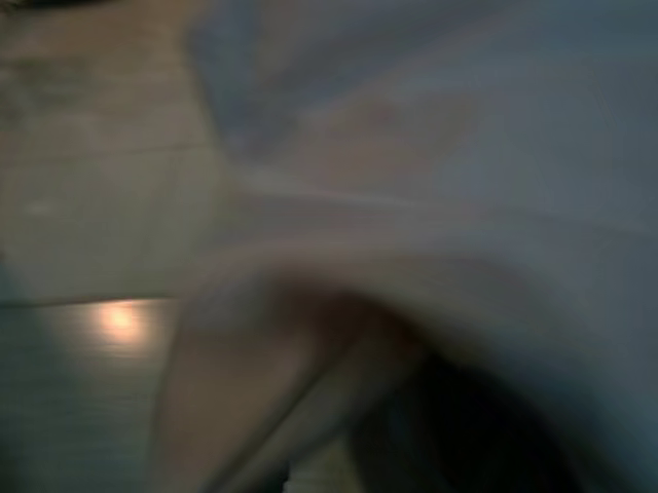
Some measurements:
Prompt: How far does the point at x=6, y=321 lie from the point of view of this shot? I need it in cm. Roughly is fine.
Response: roughly 88 cm

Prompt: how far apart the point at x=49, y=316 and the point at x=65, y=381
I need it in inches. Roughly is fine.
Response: roughly 6 in

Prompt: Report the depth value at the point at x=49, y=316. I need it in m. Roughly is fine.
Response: roughly 0.88 m

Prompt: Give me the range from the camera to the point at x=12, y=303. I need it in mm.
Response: roughly 895 mm

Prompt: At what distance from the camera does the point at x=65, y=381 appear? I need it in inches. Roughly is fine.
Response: roughly 33 in

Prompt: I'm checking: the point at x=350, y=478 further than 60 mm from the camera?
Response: yes

